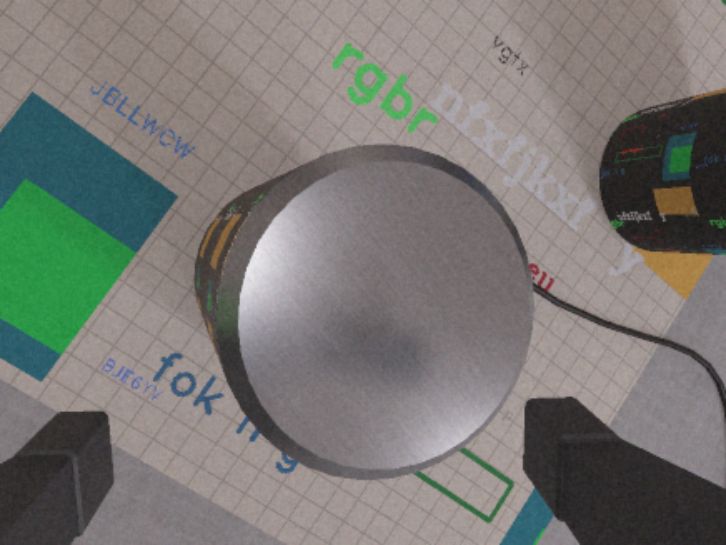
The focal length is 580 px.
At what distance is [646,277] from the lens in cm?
28.4

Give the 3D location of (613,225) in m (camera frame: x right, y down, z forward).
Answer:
(0.111, -0.021, 0.269)

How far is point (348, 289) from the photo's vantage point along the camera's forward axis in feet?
0.40

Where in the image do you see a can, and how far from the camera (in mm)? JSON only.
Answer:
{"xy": [368, 309], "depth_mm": 123}

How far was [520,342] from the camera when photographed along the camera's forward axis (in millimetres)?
135

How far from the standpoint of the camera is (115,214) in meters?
0.21

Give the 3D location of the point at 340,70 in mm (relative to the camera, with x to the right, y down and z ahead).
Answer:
(-9, -80, 229)

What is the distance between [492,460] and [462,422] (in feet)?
0.48

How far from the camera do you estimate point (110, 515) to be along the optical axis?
214mm

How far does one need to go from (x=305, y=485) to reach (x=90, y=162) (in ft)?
0.49

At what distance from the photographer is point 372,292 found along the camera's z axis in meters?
0.12

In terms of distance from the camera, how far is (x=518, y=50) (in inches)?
10.00

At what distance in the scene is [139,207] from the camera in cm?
20.8
